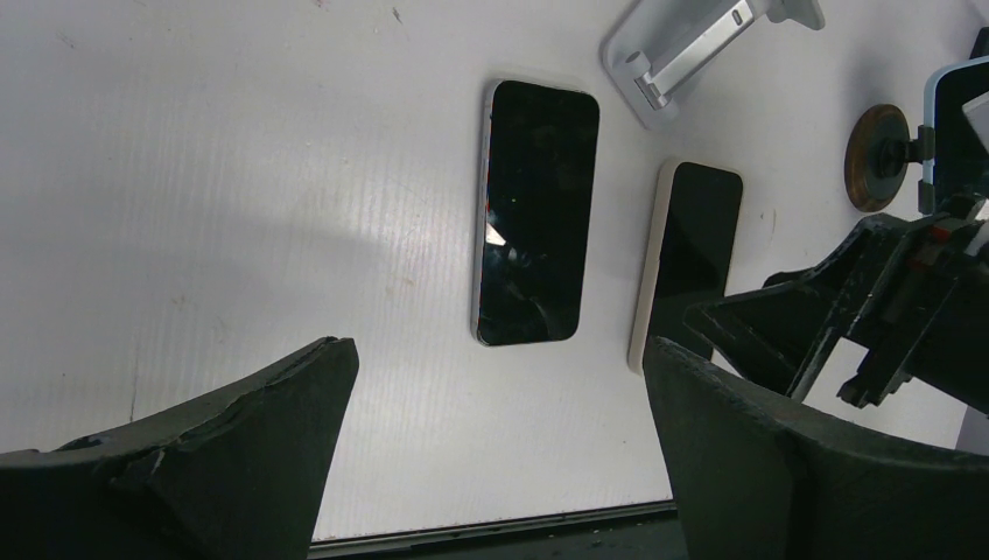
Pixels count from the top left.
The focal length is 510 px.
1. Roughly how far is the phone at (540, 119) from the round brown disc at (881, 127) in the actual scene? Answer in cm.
~34.7cm
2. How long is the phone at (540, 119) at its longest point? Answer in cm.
~14.4cm
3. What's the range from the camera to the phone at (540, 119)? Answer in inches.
~10.8in
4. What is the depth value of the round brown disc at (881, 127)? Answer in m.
~0.431m
